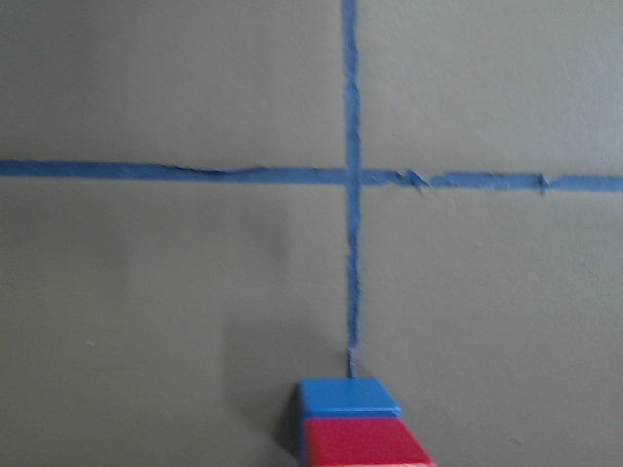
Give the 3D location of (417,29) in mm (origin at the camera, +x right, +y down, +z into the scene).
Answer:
(68, -133, 291)

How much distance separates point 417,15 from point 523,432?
279mm

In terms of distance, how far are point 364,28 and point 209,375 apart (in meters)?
0.24

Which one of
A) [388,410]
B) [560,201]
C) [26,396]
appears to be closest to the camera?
[388,410]

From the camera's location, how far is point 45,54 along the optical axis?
26.6 cm

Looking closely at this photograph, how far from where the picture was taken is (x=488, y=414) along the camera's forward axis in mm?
291

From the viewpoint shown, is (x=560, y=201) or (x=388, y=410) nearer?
(x=388, y=410)

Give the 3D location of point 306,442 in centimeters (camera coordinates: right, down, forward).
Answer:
(-0.3, 9.7, 21.4)

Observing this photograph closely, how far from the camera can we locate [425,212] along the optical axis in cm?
28.9

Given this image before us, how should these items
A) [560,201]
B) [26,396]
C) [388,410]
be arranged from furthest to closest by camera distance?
[560,201] > [26,396] > [388,410]

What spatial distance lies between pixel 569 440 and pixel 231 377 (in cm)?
22.5

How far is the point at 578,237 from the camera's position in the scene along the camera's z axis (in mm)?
300

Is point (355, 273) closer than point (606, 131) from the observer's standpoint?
Yes

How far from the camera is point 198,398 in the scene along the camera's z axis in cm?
27.1

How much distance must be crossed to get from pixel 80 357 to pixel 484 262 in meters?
0.25

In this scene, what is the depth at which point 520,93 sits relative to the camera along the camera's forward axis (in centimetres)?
29.7

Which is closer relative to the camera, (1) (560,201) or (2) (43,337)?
(2) (43,337)

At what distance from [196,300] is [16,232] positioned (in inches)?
4.36

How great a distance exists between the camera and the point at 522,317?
0.29 m

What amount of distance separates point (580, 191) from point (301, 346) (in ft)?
0.69

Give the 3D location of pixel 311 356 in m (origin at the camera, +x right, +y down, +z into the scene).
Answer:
(-0.001, 0.074, 0.279)

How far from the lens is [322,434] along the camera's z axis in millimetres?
213

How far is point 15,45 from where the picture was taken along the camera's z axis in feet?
0.87
